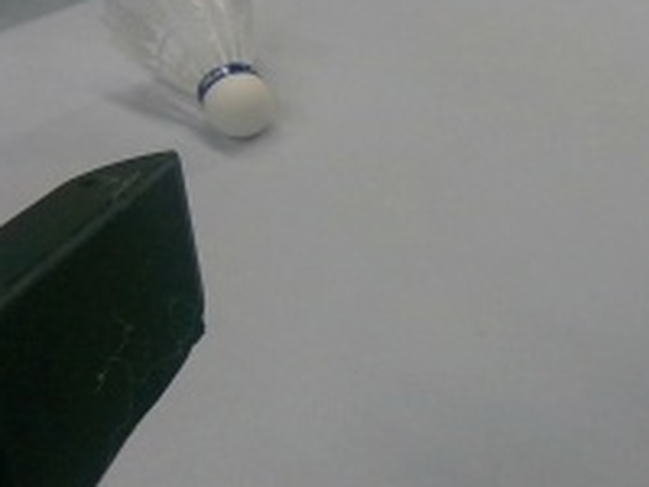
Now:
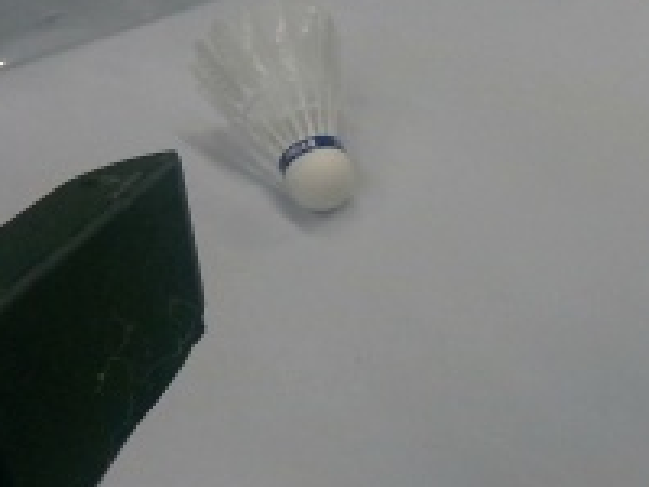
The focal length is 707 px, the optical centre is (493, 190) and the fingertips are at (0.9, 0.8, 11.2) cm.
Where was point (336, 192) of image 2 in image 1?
[256, 117]
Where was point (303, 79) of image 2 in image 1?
[212, 13]
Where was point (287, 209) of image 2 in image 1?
[210, 140]
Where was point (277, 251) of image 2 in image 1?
[202, 178]
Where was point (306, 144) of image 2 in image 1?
[220, 71]
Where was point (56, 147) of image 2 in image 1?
out of view
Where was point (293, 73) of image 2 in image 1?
[201, 8]
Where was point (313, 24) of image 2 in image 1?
out of view
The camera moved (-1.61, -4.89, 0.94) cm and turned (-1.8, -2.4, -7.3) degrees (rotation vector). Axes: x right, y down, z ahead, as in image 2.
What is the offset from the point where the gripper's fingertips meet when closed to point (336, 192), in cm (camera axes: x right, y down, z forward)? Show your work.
Same point in image 1: (256, 117)
Lens distortion: small
Without the rotation = (256, 117) rotated by (1.8, 2.4, 7.3) degrees = (300, 68)
Parallax in y = 68 - 192 = -124 px
Pixels from centre = 68 - 190 = -122 px
Depth = (focal length × move down - pixels from centre × move ahead) / parallax = (707 × (-4.89) - (-122) × 0.94) / (-124) = (-3457.23 - (-114.68)) / (-124) = -3342.55 / (-124) = 27.0 cm
Right of the camera = (x - centre x) × depth / focal length = (336 - 493) × 27.0 / 707 = -6.0 cm
Down from the camera = (y - centre y) × depth / focal length = (192 - 190) × 27.0 / 707 = 0.1 cm
Offset = (right, down, depth) - fingertips = (-6.0, 0.1, 27.0) - (0.9, 0.8, 11.2) = (-6.9, -0.7, 15.8) cm
Between the fingers? no
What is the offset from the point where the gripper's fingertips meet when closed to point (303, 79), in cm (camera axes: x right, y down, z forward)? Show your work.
Same point in image 1: (212, 13)
Lens distortion: small
Without the rotation = (212, 13) rotated by (1.8, 2.4, 7.3) degrees = (269, -40)
Parallax in y = -40 - 79 = -119 px
Pixels from centre = -40 - 190 = -230 px
Depth = (focal length × move down - pixels from centre × move ahead) / parallax = (707 × (-4.89) - (-230) × 0.94) / (-119) = (-3457.23 - (-216.2)) / (-119) = -3241.03 / (-119) = 27.2 cm
Right of the camera = (x - centre x) × depth / focal length = (303 - 493) × 27.2 / 707 = -7.3 cm
Down from the camera = (y - centre y) × depth / focal length = (79 - 190) × 27.2 / 707 = -4.3 cm
Offset = (right, down, depth) - fingertips = (-7.3, -4.3, 27.2) - (0.9, 0.8, 11.2) = (-8.2, -5.1, 16.0) cm
Between the fingers? no
